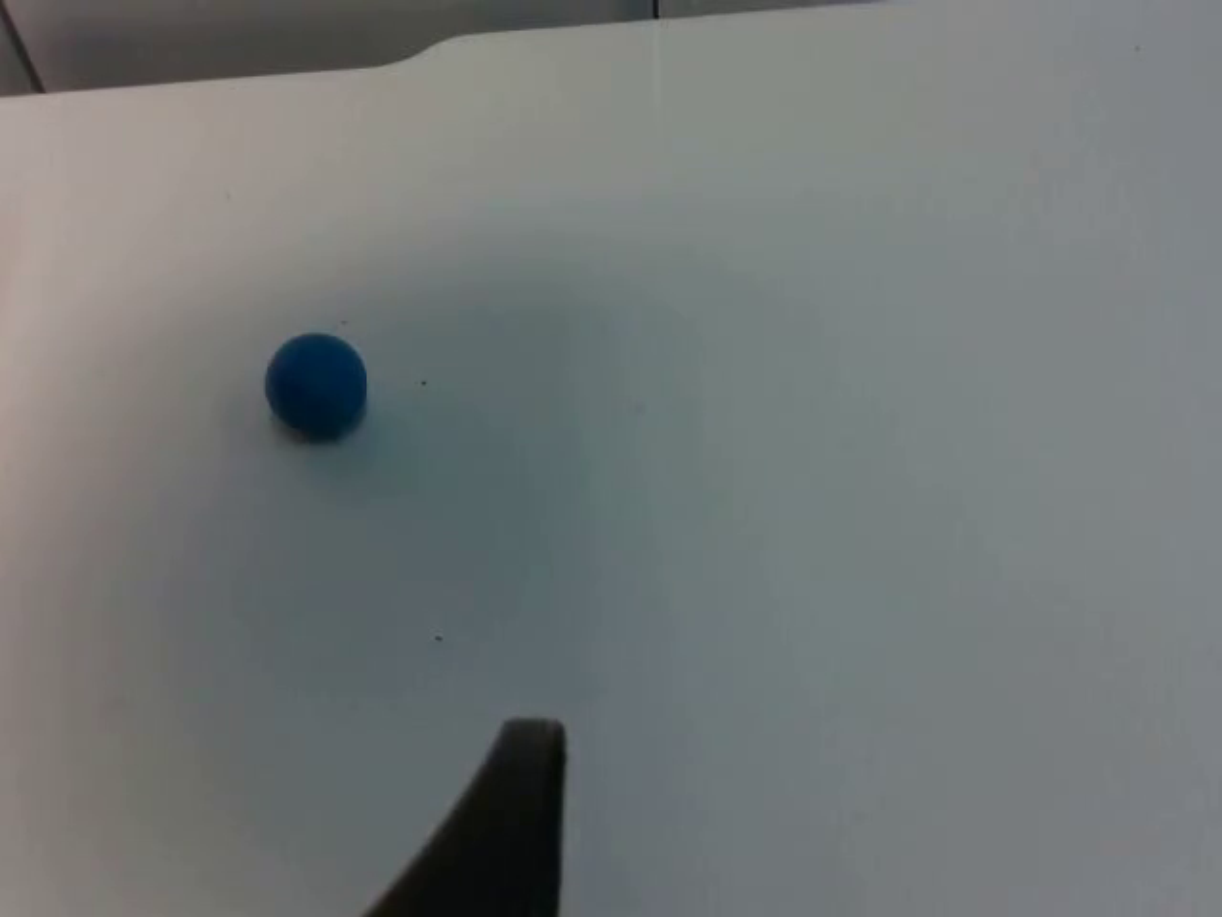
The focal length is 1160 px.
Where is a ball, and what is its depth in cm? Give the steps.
Pixel: (316, 383)
Edge pixels: (316, 333), (316, 444)
Apparent size = 444 - 333 = 111 px
Actual size ~ 5.0 cm
Depth = focal length * actual size / apparent size = 1160 * 5.0 / 111 = 52.3 cm
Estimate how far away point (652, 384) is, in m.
0.53
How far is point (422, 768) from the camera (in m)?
0.41
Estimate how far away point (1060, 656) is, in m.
0.43
